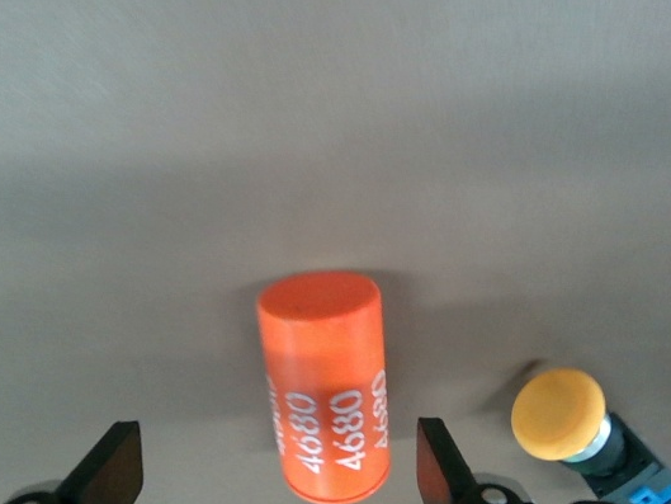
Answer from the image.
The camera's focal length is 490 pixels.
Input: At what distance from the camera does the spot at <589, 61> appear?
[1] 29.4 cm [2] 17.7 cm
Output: 2
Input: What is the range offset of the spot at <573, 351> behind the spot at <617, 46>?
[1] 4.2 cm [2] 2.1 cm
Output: 1
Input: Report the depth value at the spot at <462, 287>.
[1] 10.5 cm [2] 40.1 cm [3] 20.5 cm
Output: 3
